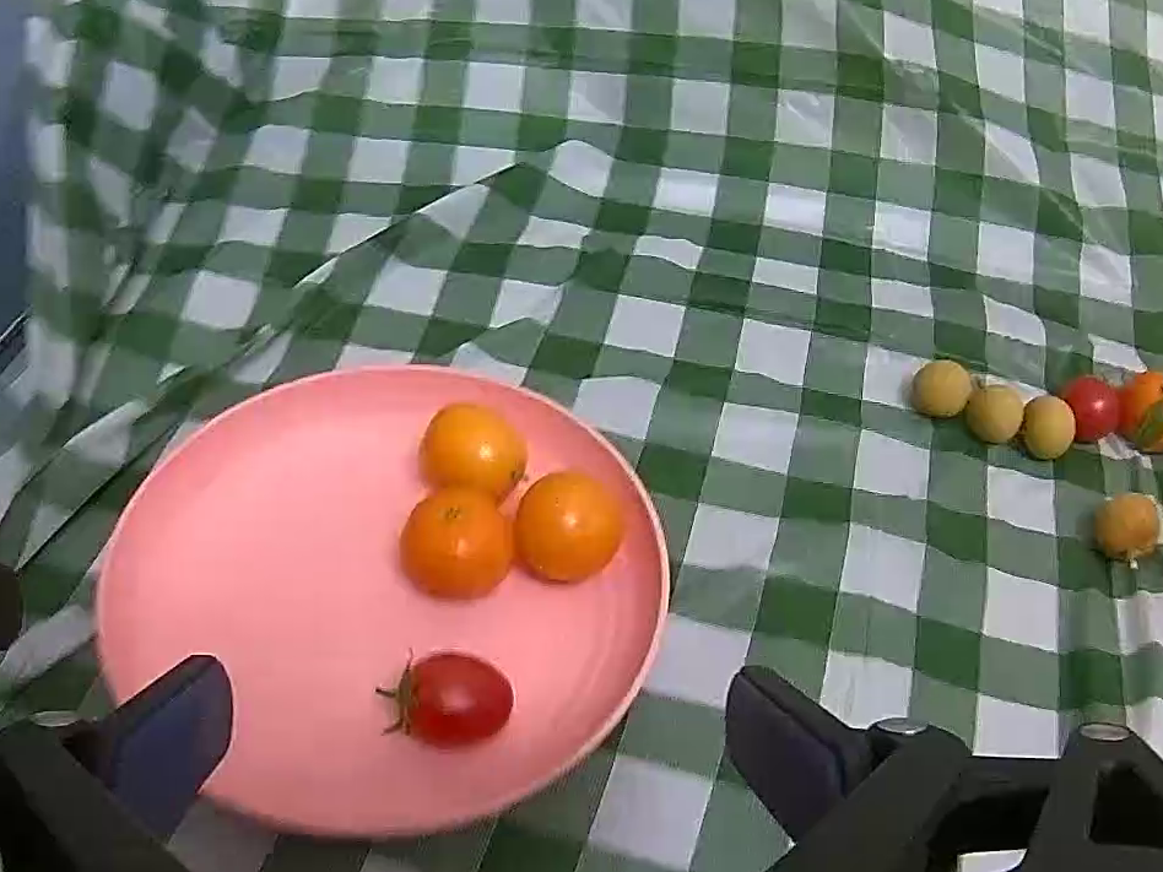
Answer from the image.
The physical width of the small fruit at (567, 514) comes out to 37 mm.
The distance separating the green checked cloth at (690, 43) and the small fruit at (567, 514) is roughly 329 mm.
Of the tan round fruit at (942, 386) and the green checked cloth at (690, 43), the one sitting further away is the green checked cloth.
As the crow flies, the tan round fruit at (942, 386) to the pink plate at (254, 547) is 298 mm.
